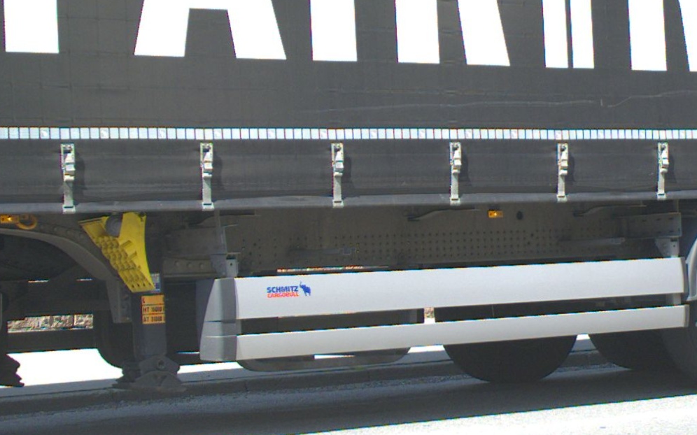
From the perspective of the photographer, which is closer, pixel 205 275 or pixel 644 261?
pixel 205 275

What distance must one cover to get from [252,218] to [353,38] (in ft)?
3.42

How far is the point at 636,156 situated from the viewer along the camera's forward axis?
13.4m

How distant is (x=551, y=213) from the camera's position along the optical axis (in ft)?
44.9

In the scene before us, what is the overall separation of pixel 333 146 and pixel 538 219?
1856mm

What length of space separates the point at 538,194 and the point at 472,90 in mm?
712

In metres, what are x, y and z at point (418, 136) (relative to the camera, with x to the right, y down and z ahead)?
(0.36, -0.42, 12.42)

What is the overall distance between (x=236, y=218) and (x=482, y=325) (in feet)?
12.2

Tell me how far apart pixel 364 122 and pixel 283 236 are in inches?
34.8

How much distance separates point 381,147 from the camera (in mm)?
12088

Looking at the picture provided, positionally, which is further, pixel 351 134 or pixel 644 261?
pixel 644 261

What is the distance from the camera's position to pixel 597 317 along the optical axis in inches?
609

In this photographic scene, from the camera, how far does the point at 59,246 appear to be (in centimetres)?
1323

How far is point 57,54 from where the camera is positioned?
36.5 ft

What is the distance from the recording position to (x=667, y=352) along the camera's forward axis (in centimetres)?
1645

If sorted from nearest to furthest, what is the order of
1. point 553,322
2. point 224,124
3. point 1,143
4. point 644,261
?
point 1,143 → point 224,124 → point 553,322 → point 644,261

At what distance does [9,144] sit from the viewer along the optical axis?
10883 millimetres

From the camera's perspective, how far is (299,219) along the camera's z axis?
12.6 meters

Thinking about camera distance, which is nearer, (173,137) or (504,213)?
(173,137)

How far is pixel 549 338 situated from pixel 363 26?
204 cm

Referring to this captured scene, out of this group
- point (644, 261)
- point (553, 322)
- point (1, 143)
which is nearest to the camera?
point (1, 143)

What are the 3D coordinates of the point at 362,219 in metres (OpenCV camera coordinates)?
(0.07, 0.01, 12.89)

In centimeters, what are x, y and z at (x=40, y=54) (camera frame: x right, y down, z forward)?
(-142, -75, 1110)
